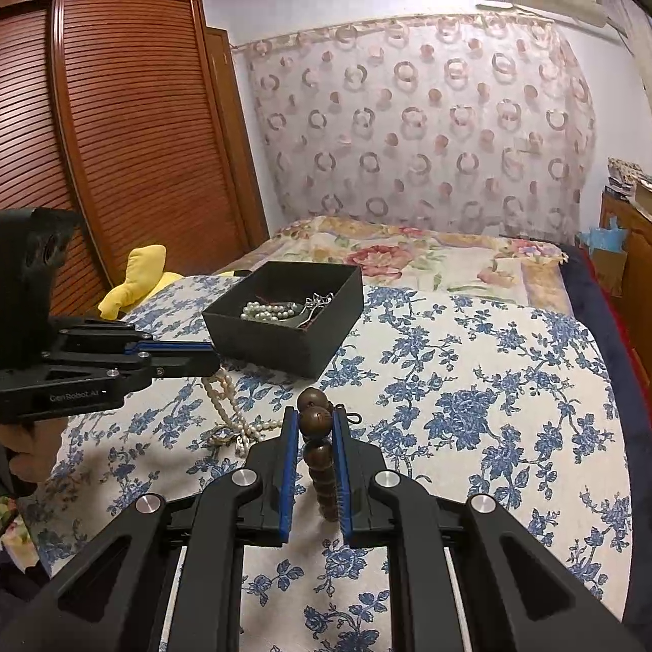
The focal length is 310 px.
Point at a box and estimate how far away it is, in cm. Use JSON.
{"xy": [301, 352], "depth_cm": 27.0}
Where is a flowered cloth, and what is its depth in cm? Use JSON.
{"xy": [393, 256], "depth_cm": 114.5}
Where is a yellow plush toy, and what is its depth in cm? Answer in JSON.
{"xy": [146, 277], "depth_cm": 69.7}
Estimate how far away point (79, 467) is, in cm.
22.8
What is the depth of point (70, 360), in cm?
12.5
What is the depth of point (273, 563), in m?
0.157
